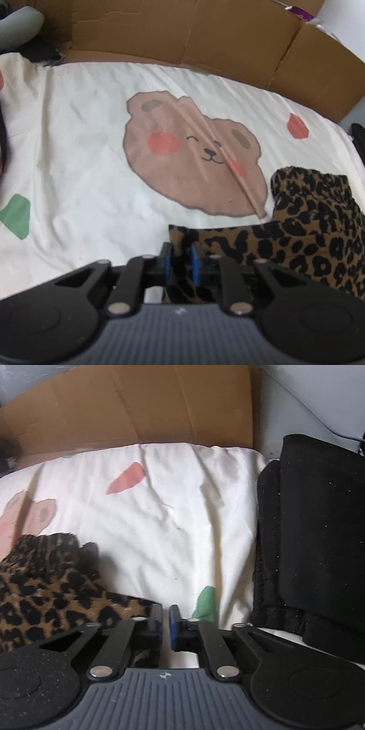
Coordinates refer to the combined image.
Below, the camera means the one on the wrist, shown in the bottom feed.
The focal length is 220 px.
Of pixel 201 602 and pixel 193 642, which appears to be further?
pixel 201 602

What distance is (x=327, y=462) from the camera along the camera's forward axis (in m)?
0.221

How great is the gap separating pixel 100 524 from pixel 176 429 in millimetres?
220

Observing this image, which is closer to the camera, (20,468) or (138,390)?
(138,390)

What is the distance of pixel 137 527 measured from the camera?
26.2 cm

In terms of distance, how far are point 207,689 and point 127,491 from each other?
298 millimetres

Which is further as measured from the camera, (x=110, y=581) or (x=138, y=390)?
(x=138, y=390)

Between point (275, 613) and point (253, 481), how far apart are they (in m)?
0.168

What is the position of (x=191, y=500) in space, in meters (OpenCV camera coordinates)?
(0.011, -0.059, 0.263)

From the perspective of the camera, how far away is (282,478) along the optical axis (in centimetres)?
23.9

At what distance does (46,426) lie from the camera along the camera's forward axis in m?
0.419

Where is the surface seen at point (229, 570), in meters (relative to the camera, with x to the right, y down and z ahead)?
(0.046, 0.022, 0.202)

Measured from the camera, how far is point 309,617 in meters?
0.158

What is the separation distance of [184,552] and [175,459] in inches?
6.78

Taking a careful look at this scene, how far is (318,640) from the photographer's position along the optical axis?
150mm

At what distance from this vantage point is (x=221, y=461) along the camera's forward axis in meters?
0.297

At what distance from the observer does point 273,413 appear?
0.271 m
